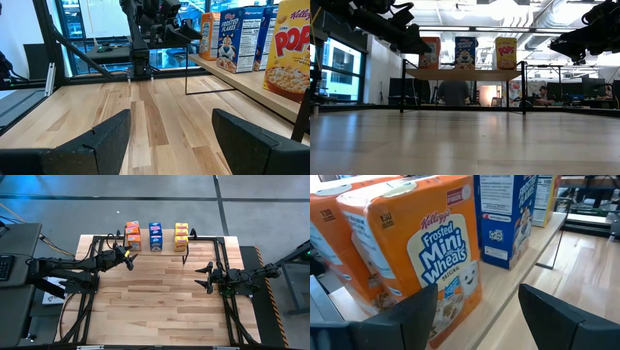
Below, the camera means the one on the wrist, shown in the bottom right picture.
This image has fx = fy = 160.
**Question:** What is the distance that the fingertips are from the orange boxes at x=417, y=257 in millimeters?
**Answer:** 48 millimetres

